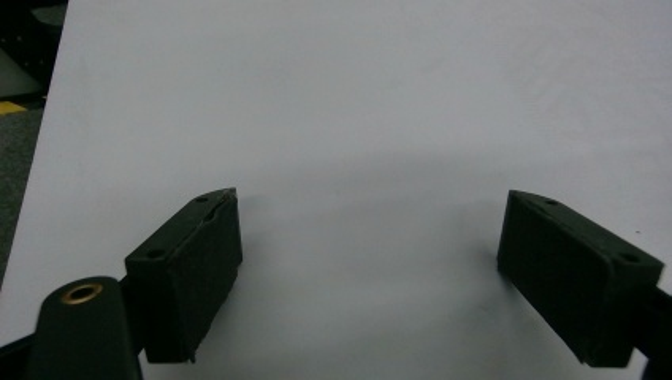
> Along the viewing direction, how far away is pixel column 294, row 81 in m?
0.139 metres.
> From where this photo was taken, how far away is pixel column 129, row 208 in m?
0.113 metres.
> Is pixel column 566, row 111 further away from the camera than pixel column 181, row 345?
Yes.
